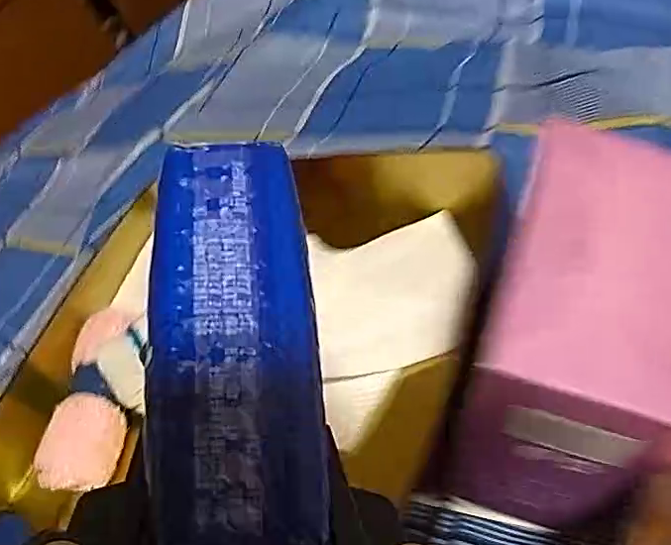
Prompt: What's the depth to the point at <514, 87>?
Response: 43.1 centimetres

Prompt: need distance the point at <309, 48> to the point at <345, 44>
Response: 3.8 centimetres

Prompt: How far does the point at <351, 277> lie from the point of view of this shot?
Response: 35.6 centimetres

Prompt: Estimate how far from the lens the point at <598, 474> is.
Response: 16.6 centimetres

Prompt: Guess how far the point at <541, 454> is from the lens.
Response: 17.1 centimetres

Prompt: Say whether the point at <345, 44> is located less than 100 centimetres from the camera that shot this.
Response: Yes

